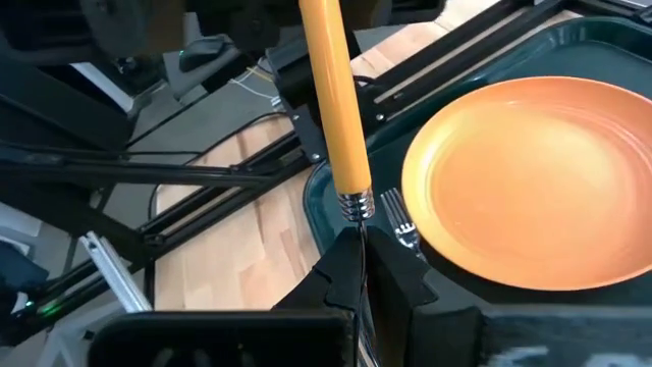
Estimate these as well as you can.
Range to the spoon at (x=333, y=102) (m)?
Approximately 0.091 meters
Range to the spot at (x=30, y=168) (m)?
Approximately 0.349 meters
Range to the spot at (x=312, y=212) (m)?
Approximately 0.421 meters
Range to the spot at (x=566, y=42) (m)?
Approximately 0.418 meters
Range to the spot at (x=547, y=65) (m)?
Approximately 0.411 meters
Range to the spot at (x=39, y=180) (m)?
Approximately 0.364 meters
